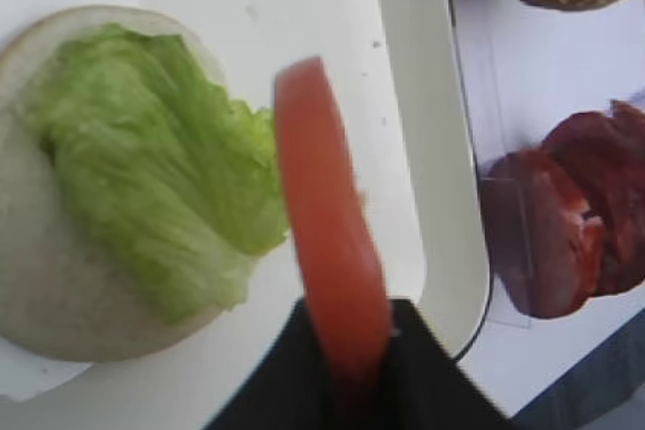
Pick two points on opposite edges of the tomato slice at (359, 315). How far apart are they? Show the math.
Real span ~ 1.0 cm
Edge pixels: (313, 322), (389, 312)
Span in pixels = sqrt((389 - 313)**2 + (322 - 312)**2) = 77 px
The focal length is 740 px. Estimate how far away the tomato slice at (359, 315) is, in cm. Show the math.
Depth = focal length * real span / span in pixels = 740 * 1.0 / 77 = 9.6 cm
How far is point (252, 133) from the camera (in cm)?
19.8
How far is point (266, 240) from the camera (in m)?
0.207
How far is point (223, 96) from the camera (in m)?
0.194
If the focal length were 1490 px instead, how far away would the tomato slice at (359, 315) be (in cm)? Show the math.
Depth = focal length * real span / span in pixels = 1490 * 1.0 / 77 = 19.4 cm
